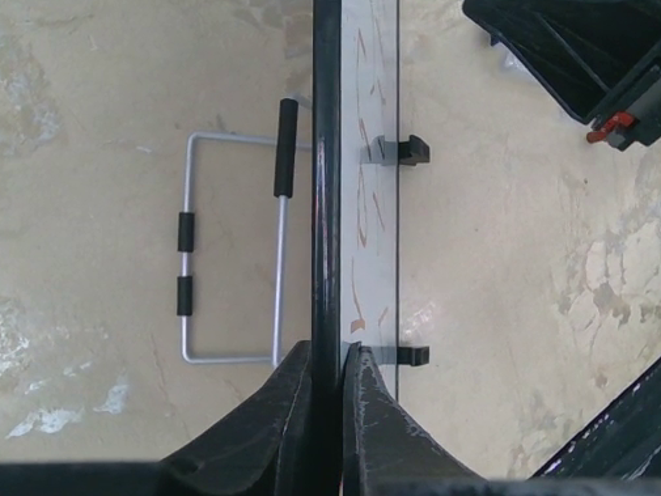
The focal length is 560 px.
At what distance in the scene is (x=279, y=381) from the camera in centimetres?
11.1

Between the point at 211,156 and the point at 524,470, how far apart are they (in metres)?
0.356

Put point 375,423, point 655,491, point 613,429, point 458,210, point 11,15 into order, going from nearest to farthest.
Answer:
point 655,491, point 375,423, point 11,15, point 458,210, point 613,429

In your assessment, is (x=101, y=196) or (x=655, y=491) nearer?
(x=655, y=491)

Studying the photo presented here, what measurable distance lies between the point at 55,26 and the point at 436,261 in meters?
0.305

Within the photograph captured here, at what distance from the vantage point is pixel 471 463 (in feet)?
1.456

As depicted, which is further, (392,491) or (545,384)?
(545,384)

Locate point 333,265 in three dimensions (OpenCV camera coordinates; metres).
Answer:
(0.001, 0.004, 0.116)

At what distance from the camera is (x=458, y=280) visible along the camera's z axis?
17.57 inches

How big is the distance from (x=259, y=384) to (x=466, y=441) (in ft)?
0.582

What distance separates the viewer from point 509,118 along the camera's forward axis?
0.468 meters

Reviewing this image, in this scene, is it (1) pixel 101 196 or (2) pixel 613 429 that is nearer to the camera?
(1) pixel 101 196

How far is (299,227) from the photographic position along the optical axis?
1.331 ft

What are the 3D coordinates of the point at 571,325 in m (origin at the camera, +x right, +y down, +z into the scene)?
(0.212, 0.068, 0.481)

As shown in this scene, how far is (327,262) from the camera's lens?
11.6 cm

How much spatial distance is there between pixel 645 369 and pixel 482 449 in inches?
7.45

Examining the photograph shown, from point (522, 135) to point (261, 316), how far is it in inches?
10.53

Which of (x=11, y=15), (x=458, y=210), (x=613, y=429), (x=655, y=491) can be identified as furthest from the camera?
(x=613, y=429)

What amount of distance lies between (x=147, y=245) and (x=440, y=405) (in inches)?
9.81

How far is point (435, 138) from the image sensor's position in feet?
1.460

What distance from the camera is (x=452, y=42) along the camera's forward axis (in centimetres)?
45.4

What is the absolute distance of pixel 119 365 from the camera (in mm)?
365

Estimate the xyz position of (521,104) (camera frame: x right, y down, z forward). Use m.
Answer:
(0.163, -0.123, 0.473)
